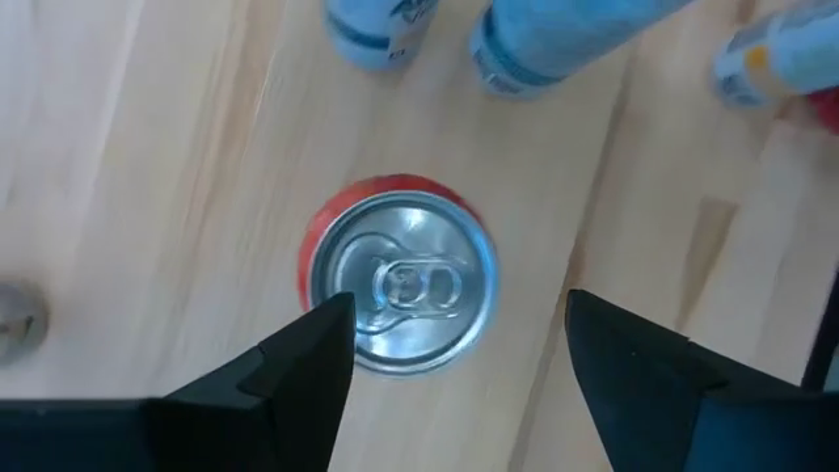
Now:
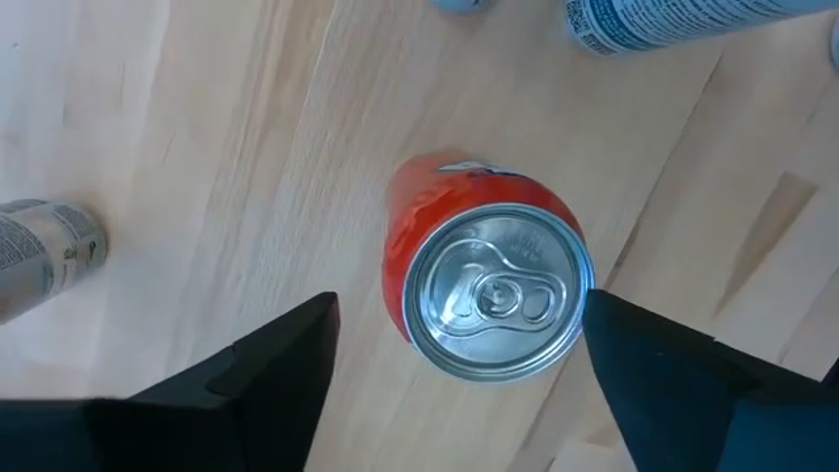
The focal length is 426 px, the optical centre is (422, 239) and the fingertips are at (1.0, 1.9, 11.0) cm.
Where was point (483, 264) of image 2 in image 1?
[385, 255]
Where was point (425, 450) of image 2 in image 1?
out of view
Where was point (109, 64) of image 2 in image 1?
[60, 143]
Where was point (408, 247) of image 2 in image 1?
[311, 247]
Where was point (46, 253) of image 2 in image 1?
out of view
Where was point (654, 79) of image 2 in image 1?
[563, 115]
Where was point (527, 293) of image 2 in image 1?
[432, 277]
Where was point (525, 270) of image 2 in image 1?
[425, 255]
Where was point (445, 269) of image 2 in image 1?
[347, 263]
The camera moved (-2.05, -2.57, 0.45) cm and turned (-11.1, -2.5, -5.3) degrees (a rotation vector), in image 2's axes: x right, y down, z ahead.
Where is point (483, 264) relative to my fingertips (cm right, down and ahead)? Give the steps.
Same point in image 1: (385, 255)
Lens distortion: small
Corrected for the turn = (385, 255) rotated by (11.1, 2.5, 5.3) degrees = (406, 169)
Disparity in y = 169 - 264 = -95 px
Pixels from centre = 169 - 239 = -70 px
Depth = (focal length * move down - pixels from centre * move ahead) / disparity = (426 * (-2.57) - (-70) * 0.45) / (-95) = (-1094.82 - (-31.5)) / (-95) = -1063.32 / (-95) = 11.2 cm
Right of the camera = (x - centre x) * depth / focal length = (483 - 422) * 11.2 / 426 = 1.6 cm
Down from the camera = (y - centre y) * depth / focal length = (264 - 239) * 11.2 / 426 = 0.7 cm
Offset = (right, down, depth) - fingertips = (1.6, 0.7, 11.2) - (1.0, 1.9, 11.0) = (0.6, -1.2, 0.2) cm
Between the fingers? maybe
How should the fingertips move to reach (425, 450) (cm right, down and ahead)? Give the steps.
Same point in image 1: out of view, so can't triangulate
Depth ~ 28.1 cm
Right of the camera = (x - centre x) * depth / focal length = (425 - 422) * 28.1 / 426 = 0.2 cm
Down from the camera = (y - centre y) * depth / focal length = (450 - 239) * 28.1 / 426 = 13.9 cm
Offset = (right, down, depth) - fingertips = (0.2, 13.9, 28.1) - (1.0, 1.9, 11.0) = (-0.8, 12.0, 17.1) cm
Between the fingers? no
